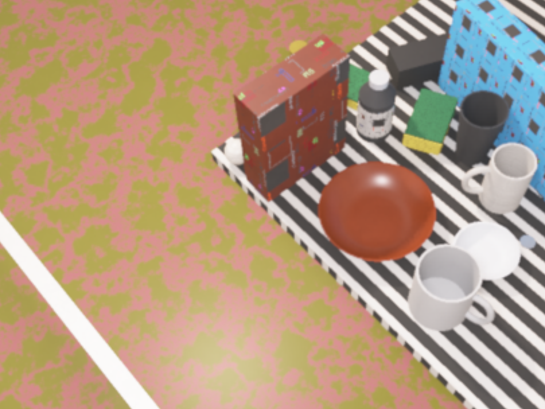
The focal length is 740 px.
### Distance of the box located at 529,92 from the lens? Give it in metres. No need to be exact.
about 1.1 metres

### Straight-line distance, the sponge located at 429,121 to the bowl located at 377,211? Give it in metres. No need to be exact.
about 0.2 metres

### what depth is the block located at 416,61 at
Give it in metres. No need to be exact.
about 1.3 metres

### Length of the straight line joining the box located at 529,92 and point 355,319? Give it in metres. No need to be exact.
about 1.1 metres

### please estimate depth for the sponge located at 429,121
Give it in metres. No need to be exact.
about 1.2 metres

